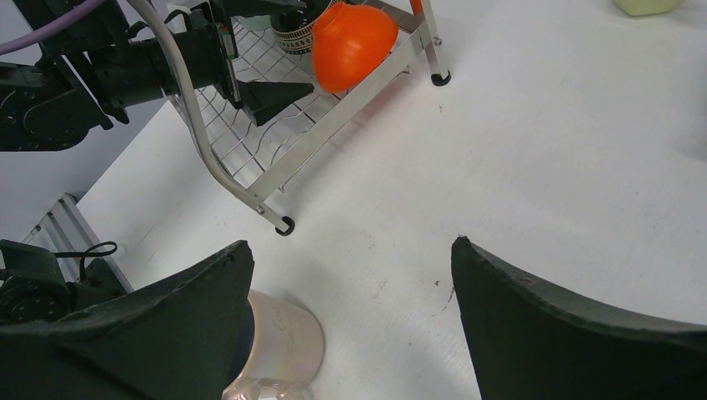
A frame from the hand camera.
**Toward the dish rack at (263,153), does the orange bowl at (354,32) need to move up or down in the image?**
down

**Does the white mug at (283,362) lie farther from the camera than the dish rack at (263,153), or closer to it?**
closer

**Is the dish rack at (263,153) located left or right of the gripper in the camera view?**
left

